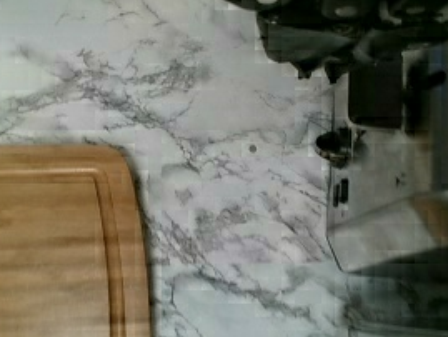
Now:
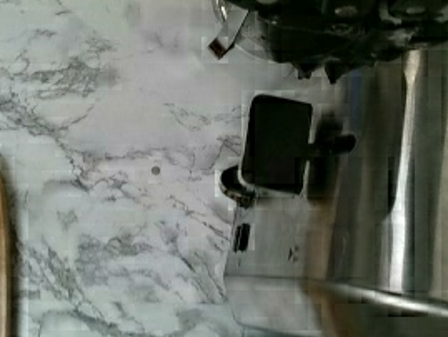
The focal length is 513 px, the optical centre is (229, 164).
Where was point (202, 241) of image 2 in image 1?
[300, 206]
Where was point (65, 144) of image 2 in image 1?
[175, 133]
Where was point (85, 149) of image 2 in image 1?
[191, 136]
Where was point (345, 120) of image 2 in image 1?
[431, 65]
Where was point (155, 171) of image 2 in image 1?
[252, 149]
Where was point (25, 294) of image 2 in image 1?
[157, 261]
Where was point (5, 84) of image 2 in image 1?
[120, 88]
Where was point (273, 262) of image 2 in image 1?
[379, 196]
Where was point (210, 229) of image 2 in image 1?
[306, 196]
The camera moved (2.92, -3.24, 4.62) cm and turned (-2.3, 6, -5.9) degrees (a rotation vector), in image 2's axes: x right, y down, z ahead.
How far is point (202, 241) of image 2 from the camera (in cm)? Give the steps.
Match in image 1: (300, 206)
Lens distortion: small
Without the rotation = (300, 206) rotated by (2.3, -6, 5.9) degrees = (242, 189)
Shift in y = 189 - 241 = -52 px
Pixels from centre = 189 - 164 = 25 px
Depth = (focal length * move down - pixels from centre * move ahead) / shift = (513 * (-3.24) - 25 * 4.62) / (-52) = (-1662.12 - 115.5) / (-52) = -1777.62 / (-52) = 34.2 cm
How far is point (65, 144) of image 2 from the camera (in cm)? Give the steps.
Match in image 1: (175, 133)
Lens distortion: small
Without the rotation = (175, 133) rotated by (2.3, -6, 5.9) degrees = (124, 103)
Shift in x = 124 - 65 = 59 px
Pixels from centre = 124 - 229 = -105 px
Depth = (focal length * move right - pixels from centre * move ahead) / shift = (513 * 2.92 - (-105) * 4.62) / 59 = (1497.96 - (-485.1)) / 59 = 1983.06 / 59 = 33.6 cm
